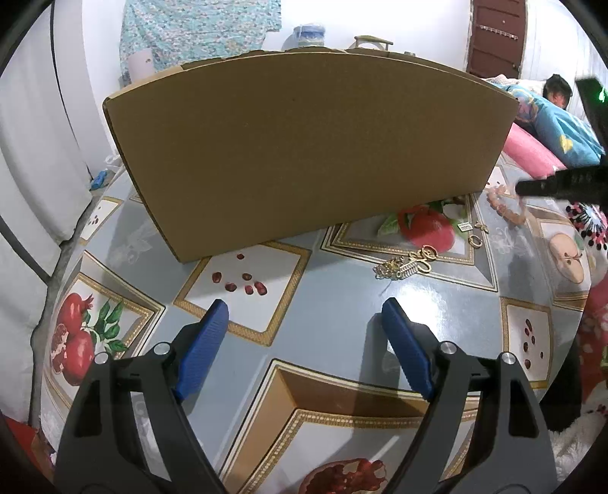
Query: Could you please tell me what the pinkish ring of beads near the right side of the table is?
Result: A beaded bracelet
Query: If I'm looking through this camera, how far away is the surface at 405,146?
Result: 12.5 cm.
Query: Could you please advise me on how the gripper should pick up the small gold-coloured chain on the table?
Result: Pinch it gently from above and lift it slowly so that it doesn't tangle or slip.
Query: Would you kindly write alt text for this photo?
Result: A robot gripper with blue finger pads reaches over a fruit-patterned tabletop holding a cardboard box and some jewellery.
